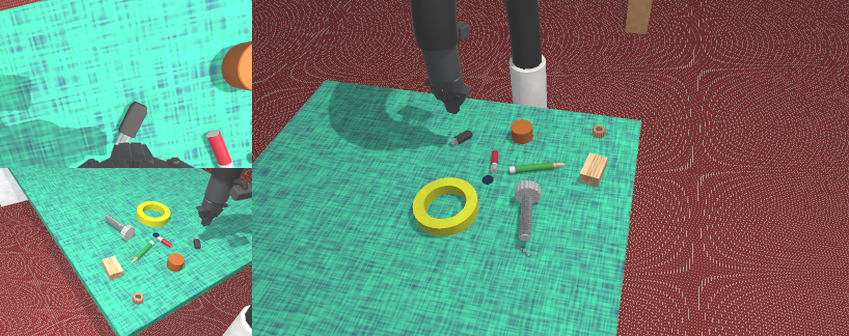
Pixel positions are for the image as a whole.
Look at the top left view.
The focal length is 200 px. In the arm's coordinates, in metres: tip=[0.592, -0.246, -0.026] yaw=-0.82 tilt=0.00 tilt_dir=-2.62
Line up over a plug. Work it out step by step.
Plug: pixel (131, 122)
Going straight down, the gripper lands at: (126, 125)
Gap right in the picture ≈ 0.005 m
Gap up in the picture ≈ 0.004 m
Picture right, in the arm's axes = (cos(yaw), sin(yaw)) = (cos(-0.82), sin(-0.82)) = (0.682, -0.731)
Picture up, in the arm's axes = (-sin(yaw), cos(yaw)) = (0.731, 0.682)
Move = gap right · picture right + gap up · picture up = 0.005 · (0.682, -0.731) + 0.004 · (0.731, 0.682) = (0.006, -0.001) m
New position = tip + move = (0.592, -0.246) + (0.006, -0.001) = (0.598, -0.247) m
Distance to move = √(0.006² + (-0.001)²) = 0.006 m
Lined up to begin with (within 0.02 m)? 0.006 < 0.02, so yes
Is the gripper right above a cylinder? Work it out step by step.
Cylinder: pixel (251, 66)
Going straight down, the gripper lands at: (126, 125)
Gap right in the picture ≈ 0.107 m
Gap up in the picture ≈ 0.057 m
Picture right, in the arm's axes = (cos(yaw), sin(yaw)) = (cos(-0.82), sin(-0.82)) = (0.682, -0.731)
Picture up, in the arm's axes = (-sin(yaw), cos(yaw)) = (0.731, 0.682)
Move = gap right · picture right + gap up · picture up = 0.107 · (0.682, -0.731) + 0.057 · (0.731, 0.682) = (0.115, -0.039) m
New position = tip + move = (0.592, -0.246) + (0.115, -0.039) = (0.707, -0.285) m
Distance to move = √(0.115² + (-0.039)²) = 0.121 m
Lined up (within 0.02 m)? 0.121 ≥ 0.02, so no
